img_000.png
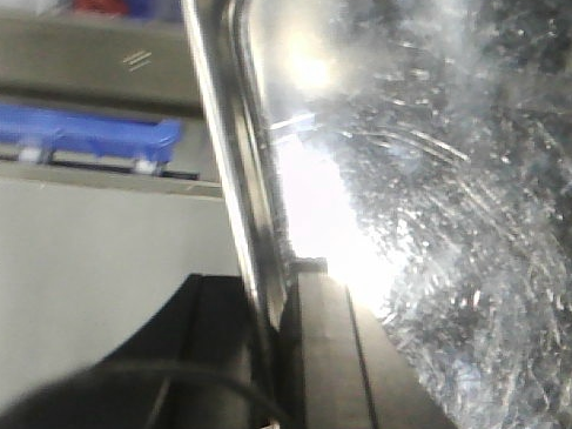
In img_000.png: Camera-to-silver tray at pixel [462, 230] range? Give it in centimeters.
The silver tray at pixel [462, 230] sits about 16.8 centimeters away.
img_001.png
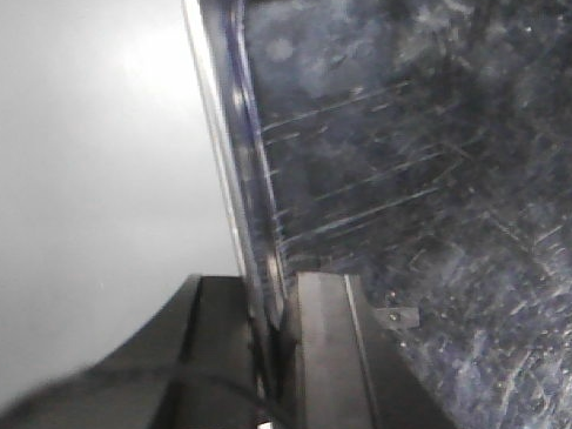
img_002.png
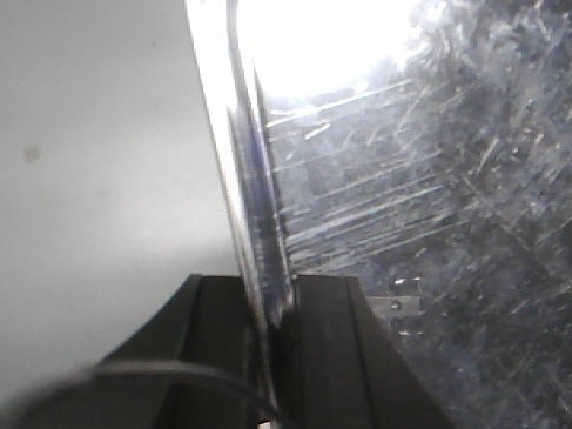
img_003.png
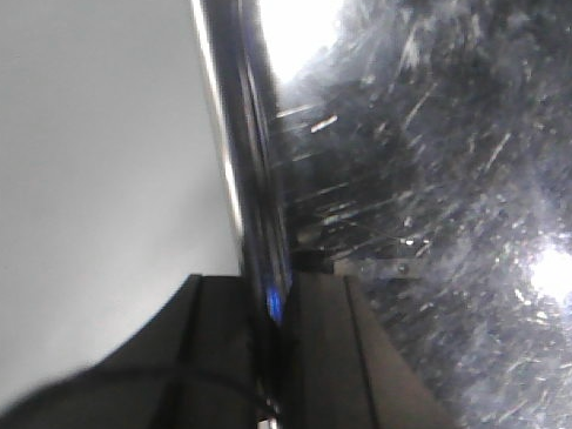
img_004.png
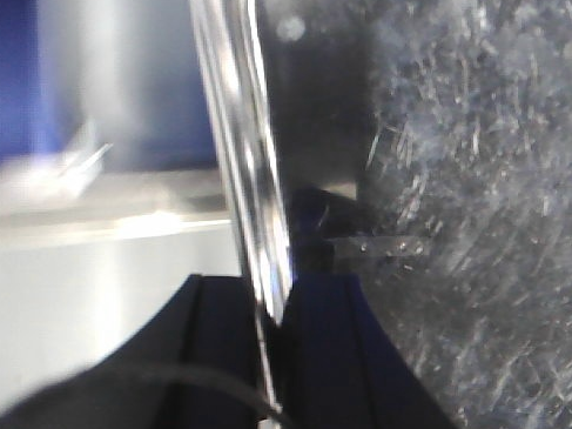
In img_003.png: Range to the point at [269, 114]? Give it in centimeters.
Roughly 14.0 centimeters from the viewpoint.
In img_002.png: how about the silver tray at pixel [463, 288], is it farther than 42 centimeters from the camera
no
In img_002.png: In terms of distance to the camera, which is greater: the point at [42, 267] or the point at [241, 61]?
The point at [42, 267] is further.
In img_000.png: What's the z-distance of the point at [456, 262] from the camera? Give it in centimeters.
I'd say 16.7 centimeters.
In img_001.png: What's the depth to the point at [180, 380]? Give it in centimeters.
8.2 centimeters, roughly.
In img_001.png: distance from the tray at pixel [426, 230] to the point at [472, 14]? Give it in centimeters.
Roughly 6.6 centimeters.
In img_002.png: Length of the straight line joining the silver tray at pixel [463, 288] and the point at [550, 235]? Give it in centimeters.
About 3.0 centimeters.
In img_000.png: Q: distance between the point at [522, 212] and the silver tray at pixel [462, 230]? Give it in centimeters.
It comes to 2.0 centimeters.
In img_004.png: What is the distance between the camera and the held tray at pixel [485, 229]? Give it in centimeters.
About 16.1 centimeters.
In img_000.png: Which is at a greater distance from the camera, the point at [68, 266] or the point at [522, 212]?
I think the point at [68, 266].
